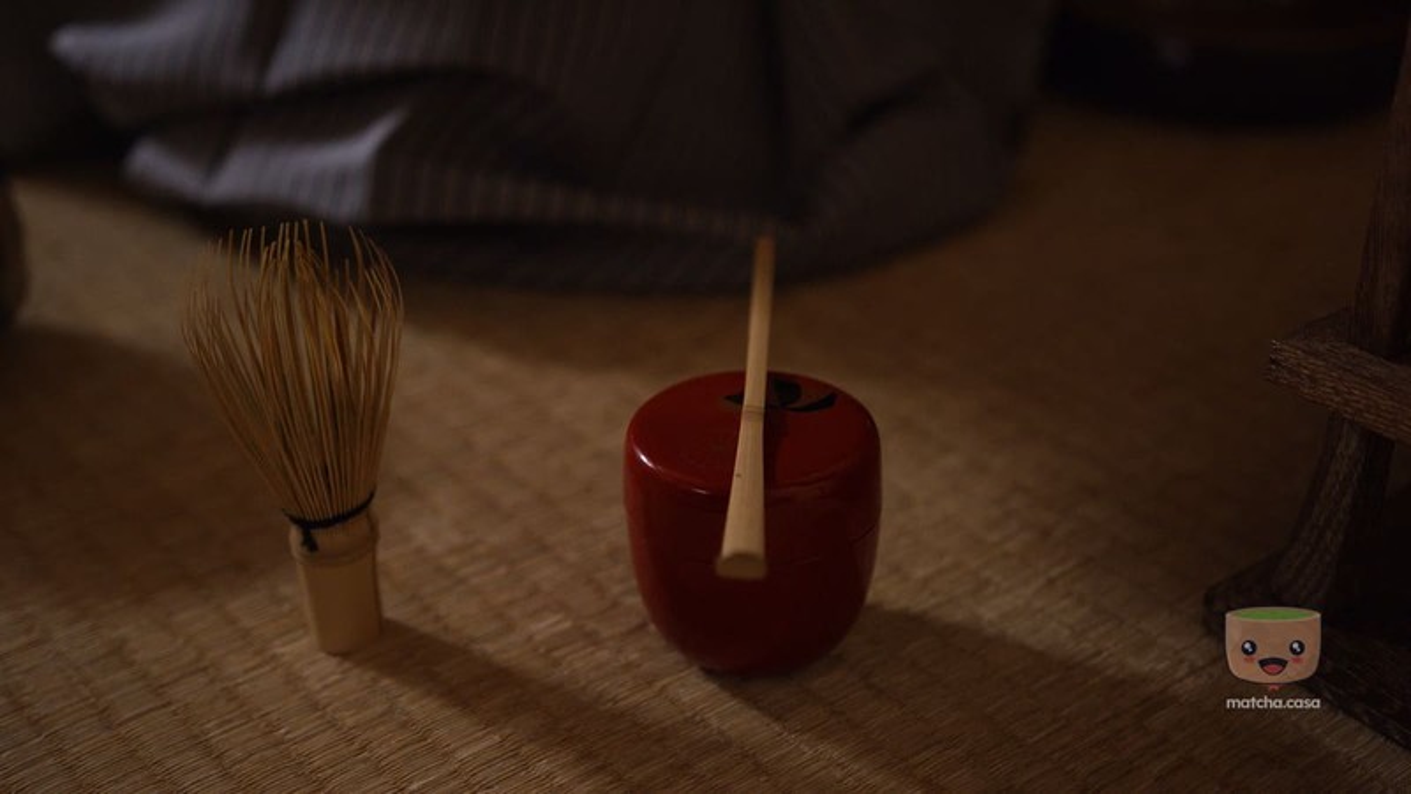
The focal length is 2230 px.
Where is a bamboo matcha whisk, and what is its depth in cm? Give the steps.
Position in the image: (309, 399)
Edge pixels: (277, 230), (351, 650)
Size in pixels = √((351 − 277)² + (650 − 230)²) = 426 px
Physical size ≈ 11.4 cm
Depth = focal length × physical size ÷ size in pixels = 2230 × 11.4 ÷ 426 = 59.7 cm
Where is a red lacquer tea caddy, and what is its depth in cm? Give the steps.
Position in the image: (794, 521)
Edge pixels: (741, 373), (759, 673)
Size in pixels = √((759 − 741)² + (673 − 373)²) = 301 px
Physical size ≈ 8.0 cm
Depth = focal length × physical size ÷ size in pixels = 2230 × 8.0 ÷ 301 = 59.3 cm
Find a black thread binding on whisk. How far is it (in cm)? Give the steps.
Position in the image: (327, 523)
Edge pixels: (300, 535), (376, 494)
Size in pixels = √((376 − 300)² + (535 − 494)²) = 86 px
Physical size ≈ 2.4 cm
Depth = focal length × physical size ÷ size in pixels = 2230 × 2.4 ÷ 86 = 62.2 cm
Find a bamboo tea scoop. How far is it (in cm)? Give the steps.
Position in the image: (752, 434)
Edge pixels: (741, 576), (766, 233)
Size in pixels = √((766 − 741)² + (576 − 233)²) = 344 px
Physical size ≈ 8.5 cm
Depth = focal length × physical size ÷ size in pixels = 2230 × 8.5 ÷ 344 = 55.1 cm
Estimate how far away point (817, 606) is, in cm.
59.5
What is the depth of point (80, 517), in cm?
69.5
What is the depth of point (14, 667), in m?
0.628
